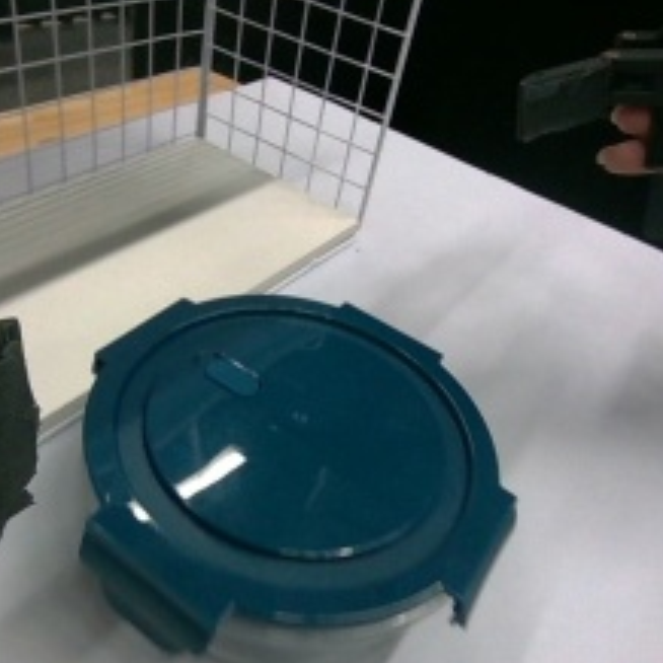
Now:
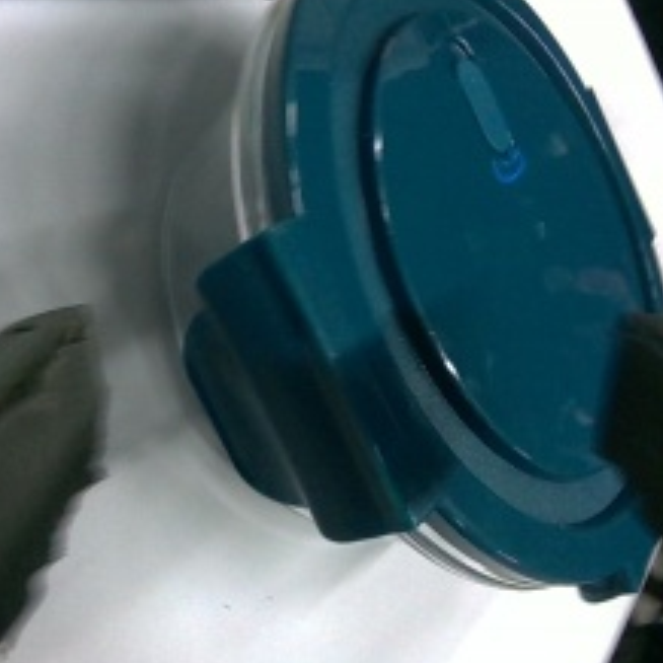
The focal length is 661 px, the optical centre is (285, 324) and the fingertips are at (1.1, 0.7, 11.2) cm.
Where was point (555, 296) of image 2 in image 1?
[324, 447]
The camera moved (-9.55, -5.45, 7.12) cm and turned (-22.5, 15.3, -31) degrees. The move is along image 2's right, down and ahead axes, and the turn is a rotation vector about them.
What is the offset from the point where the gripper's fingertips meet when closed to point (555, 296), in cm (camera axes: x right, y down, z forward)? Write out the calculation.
In image 1: (324, 447)
Lens distortion: small
Corrected for the turn = (324, 447) rotated by (22.5, -15.3, 31) degrees = (151, 149)
Disparity in x = 151 - 555 = -404 px
Pixels from centre = 151 - 285 = -134 px
Depth = (focal length * move right - pixels from centre * move ahead) / disparity = (661 * (-9.55) - (-134) * 7.12) / (-404) = (-6312.55 - (-954.08)) / (-404) = -5358.47 / (-404) = 13.3 cm
Right of the camera = (x - centre x) * depth / focal length = (555 - 285) * 13.3 / 661 = 5.4 cm
Down from the camera = (y - centre y) * depth / focal length = (296 - 324) * 13.3 / 661 = -0.6 cm
Offset = (right, down, depth) - fingertips = (5.4, -0.6, 13.3) - (1.1, 0.7, 11.2) = (4.3, -1.3, 2.1) cm
Between the fingers? no
